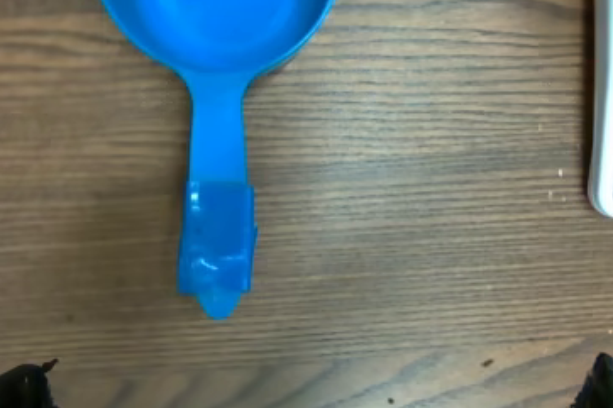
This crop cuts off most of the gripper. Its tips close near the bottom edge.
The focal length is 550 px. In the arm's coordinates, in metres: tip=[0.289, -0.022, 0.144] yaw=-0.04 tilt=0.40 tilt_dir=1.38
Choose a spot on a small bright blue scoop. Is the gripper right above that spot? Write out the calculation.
Small bright blue scoop: pixel (217, 49)
Going straight down, the gripper lands at: (300, 257)
Gap right in the picture: about -0.037 m
Gap up in the picture: about 0.090 m
Picture right, in the arm's axes = (cos(yaw), sin(yaw)) = (cos(-0.04), sin(-0.04)) = (0.999, -0.040)
Picture up, in the arm's axes = (-sin(yaw), cos(yaw)) = (0.040, 0.999)
Move = gap right * picture right + gap up * picture up = -0.037 * (0.999, -0.040) + 0.090 * (0.040, 0.999) = (-0.033, 0.091) m
Goal = tip + move = (0.289, -0.022) + (-0.033, 0.091) = (0.256, 0.069) m
Length of the move = sqrt((-0.033)^2 + 0.091^2) = 0.097 m
Lined up (within 0.02 m)? 0.097 >= 0.02, so no
